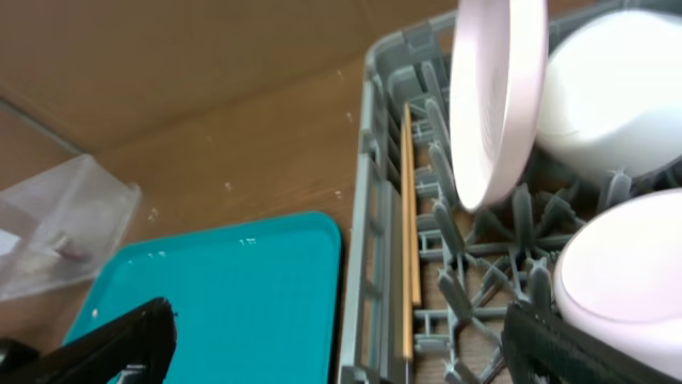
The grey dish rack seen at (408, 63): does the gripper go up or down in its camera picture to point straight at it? Up, in the image.
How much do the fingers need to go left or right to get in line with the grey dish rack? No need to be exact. Maybe 8 cm to the right.
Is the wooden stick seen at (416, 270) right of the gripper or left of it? I'm going with right.
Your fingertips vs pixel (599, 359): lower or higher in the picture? In the picture, the fingertips appear higher than pixel (599, 359).
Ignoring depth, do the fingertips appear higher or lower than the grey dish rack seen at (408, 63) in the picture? In the picture, the fingertips appear lower than the grey dish rack seen at (408, 63).
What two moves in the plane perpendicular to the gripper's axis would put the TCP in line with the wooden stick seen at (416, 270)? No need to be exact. It's 7 cm to the right and 11 cm down in the gripper's frame.
